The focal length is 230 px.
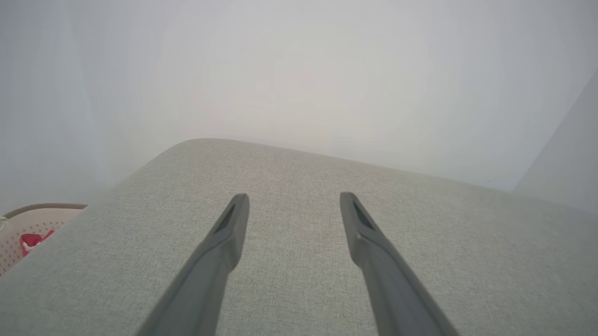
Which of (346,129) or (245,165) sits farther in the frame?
(346,129)

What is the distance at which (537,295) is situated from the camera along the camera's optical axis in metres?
0.253

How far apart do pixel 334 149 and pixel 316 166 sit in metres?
0.248

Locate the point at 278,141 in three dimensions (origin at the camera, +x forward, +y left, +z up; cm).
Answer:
(67.4, 5.6, 6.0)

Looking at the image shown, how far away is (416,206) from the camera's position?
367 mm

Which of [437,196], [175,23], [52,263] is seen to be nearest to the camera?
[52,263]

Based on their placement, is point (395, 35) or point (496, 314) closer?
point (496, 314)

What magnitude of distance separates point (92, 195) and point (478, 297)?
1.108 m

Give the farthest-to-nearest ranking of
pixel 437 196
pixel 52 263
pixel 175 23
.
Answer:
pixel 175 23, pixel 437 196, pixel 52 263

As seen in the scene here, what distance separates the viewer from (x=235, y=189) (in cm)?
35.4

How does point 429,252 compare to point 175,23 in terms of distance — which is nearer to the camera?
point 429,252

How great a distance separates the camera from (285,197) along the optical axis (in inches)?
13.77

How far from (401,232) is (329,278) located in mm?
132

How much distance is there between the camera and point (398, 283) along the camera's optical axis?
6.4 cm

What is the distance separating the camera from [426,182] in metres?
0.444

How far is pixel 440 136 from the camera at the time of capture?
649 mm

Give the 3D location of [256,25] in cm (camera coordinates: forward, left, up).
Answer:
(54.0, 9.7, 32.4)

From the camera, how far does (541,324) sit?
22.6 centimetres

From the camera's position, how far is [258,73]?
0.595 m

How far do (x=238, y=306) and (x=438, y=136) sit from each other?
668 millimetres

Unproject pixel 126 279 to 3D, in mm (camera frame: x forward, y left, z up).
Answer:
(217, 166, -115)

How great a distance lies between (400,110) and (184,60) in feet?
1.924

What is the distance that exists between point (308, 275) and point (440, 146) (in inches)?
23.89
